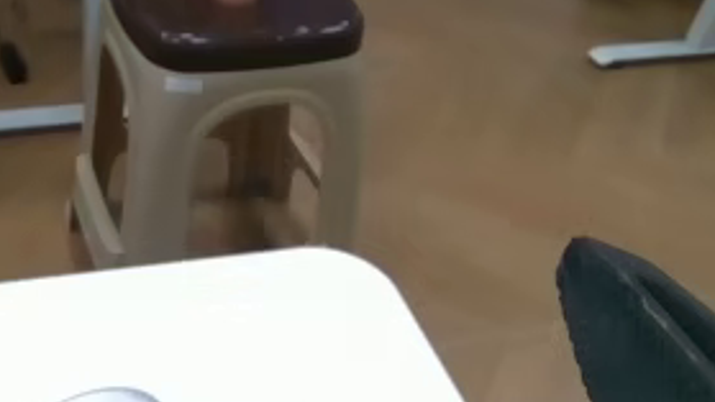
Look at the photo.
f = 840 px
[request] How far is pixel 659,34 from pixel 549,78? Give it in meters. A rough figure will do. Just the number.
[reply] 0.43
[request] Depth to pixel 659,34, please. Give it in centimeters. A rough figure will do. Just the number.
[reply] 231
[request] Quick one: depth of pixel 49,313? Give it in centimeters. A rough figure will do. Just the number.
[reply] 27
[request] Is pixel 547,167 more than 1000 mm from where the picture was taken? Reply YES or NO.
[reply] YES.
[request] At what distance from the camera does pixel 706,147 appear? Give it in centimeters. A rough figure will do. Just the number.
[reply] 193
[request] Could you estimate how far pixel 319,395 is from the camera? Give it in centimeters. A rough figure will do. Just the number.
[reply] 27
